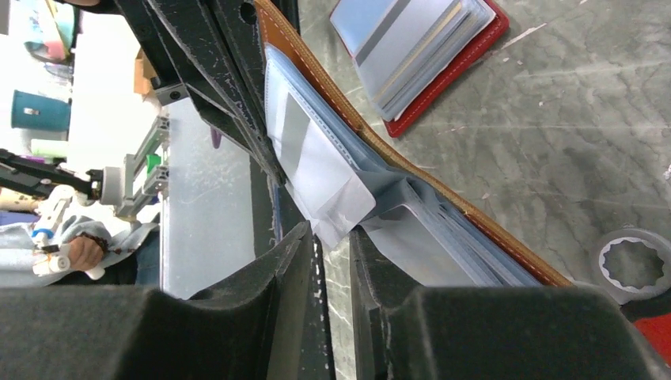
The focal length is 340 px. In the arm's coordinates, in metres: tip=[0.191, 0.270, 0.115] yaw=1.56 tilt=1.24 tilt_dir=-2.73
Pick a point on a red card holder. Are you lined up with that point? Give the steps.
Red card holder: at (490, 35)
Where the gripper would land if it went straight down: (328, 231)
Offset right in the picture ≈ 0.036 m
Offset up in the picture ≈ 0.116 m
Picture right, in the arm's axes = (cos(yaw), sin(yaw)) = (cos(1.56), sin(1.56)) = (0.011, 1.000)
Picture up, in the arm's axes = (-sin(yaw), cos(yaw)) = (-1.000, 0.011)
Move = offset right × picture right + offset up × picture up = 0.036 × (0.011, 1.000) + 0.116 × (-1.000, 0.011) = (-0.116, 0.037) m
Goal = tip + move = (0.191, 0.270) + (-0.116, 0.037) = (0.075, 0.307) m
Length of the move = √((-0.116)² + 0.037²) = 0.122 m
Lined up (within 0.02 m)? 0.122 ≥ 0.02, so no
